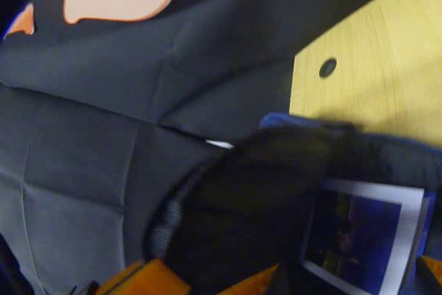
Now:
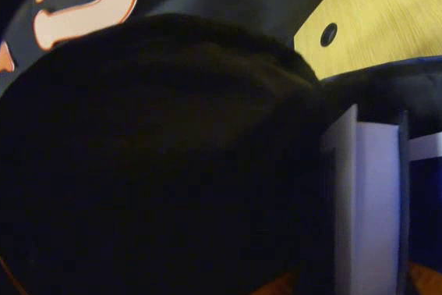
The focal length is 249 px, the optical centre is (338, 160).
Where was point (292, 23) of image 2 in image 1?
[297, 46]
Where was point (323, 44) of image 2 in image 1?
[321, 76]
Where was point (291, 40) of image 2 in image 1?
[292, 60]
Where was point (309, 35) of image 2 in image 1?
[309, 62]
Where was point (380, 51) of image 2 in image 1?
[369, 97]
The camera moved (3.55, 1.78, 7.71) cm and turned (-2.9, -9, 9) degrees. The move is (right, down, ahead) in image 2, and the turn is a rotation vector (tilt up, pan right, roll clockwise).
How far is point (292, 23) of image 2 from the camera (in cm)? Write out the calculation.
In image 1: (297, 46)
Lens distortion: too large to triangulate
Depth ≈ 48.5 cm
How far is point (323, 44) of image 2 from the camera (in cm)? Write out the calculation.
In image 1: (321, 76)
Lens distortion: too large to triangulate
Depth ≈ 42.8 cm
